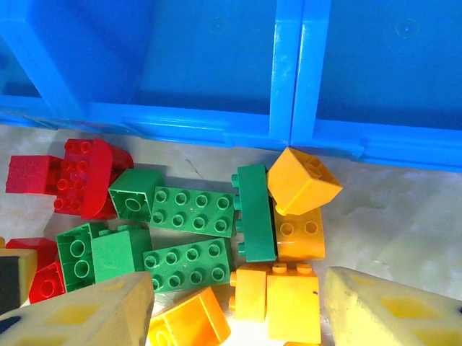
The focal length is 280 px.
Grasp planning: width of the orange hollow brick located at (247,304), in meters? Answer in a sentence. A gripper closing on the orange hollow brick located at (247,304) needs an opening of about 0.02 m.
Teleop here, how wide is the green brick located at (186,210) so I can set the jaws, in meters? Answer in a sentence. The green brick located at (186,210) has a width of 0.03 m.
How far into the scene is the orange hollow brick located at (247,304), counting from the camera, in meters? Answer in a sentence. In camera coordinates, the orange hollow brick located at (247,304) has a depth of 0.18 m.
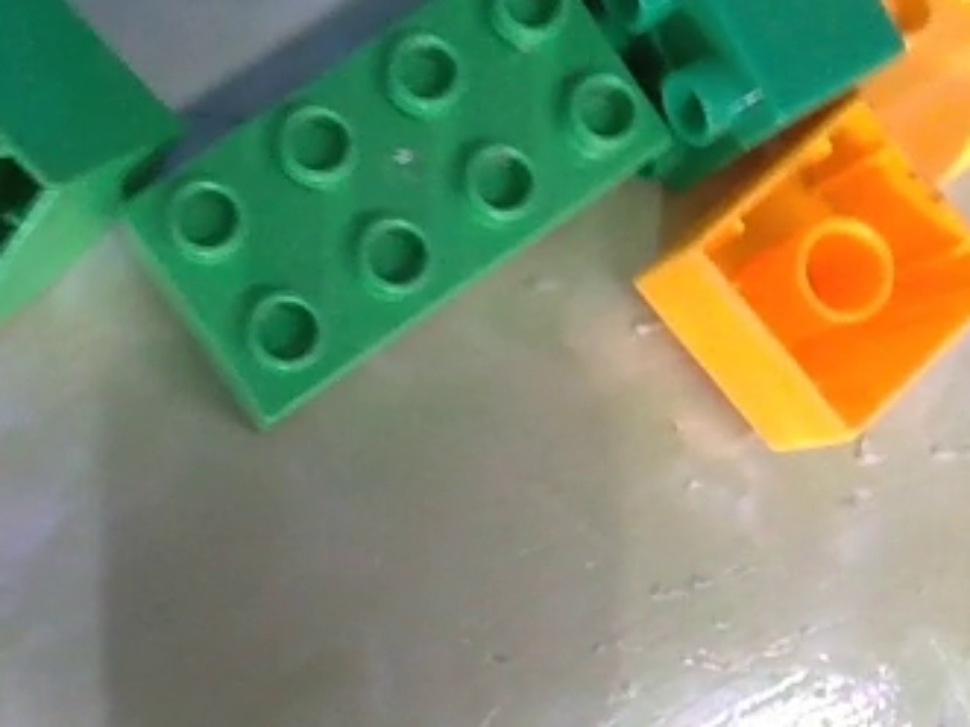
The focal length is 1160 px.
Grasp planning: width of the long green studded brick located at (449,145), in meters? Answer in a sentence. A gripper closing on the long green studded brick located at (449,145) needs an opening of about 0.03 m.
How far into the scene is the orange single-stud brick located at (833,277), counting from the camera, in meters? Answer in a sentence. In camera coordinates, the orange single-stud brick located at (833,277) has a depth of 0.15 m.
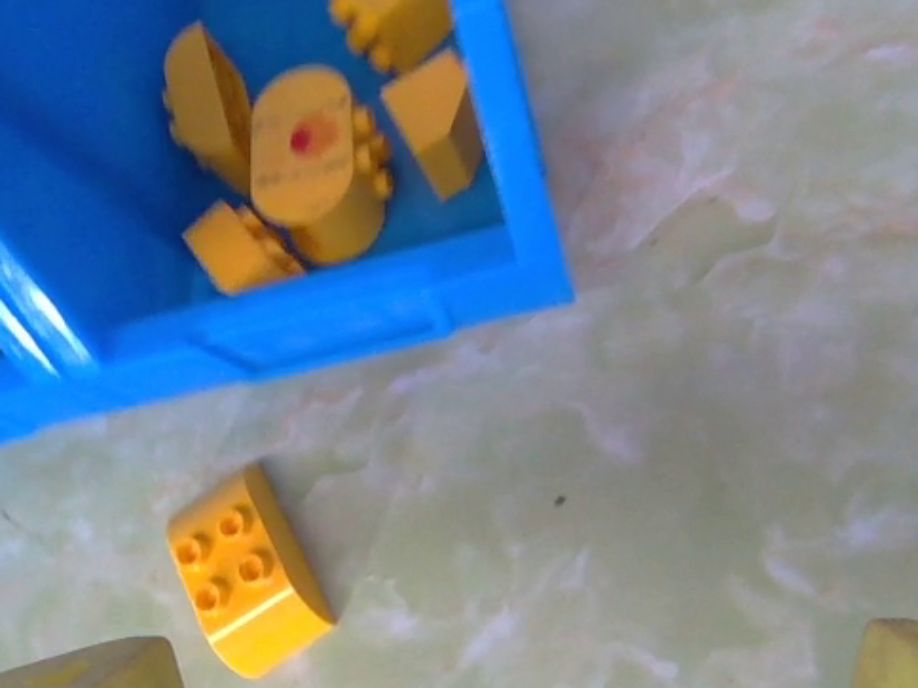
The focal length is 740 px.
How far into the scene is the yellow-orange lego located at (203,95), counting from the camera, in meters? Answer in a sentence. In camera coordinates, the yellow-orange lego located at (203,95) has a depth of 0.27 m.
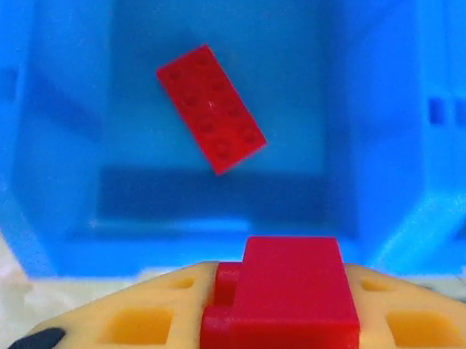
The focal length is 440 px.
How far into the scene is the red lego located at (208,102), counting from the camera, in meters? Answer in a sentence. In camera coordinates, the red lego located at (208,102) has a depth of 0.23 m.
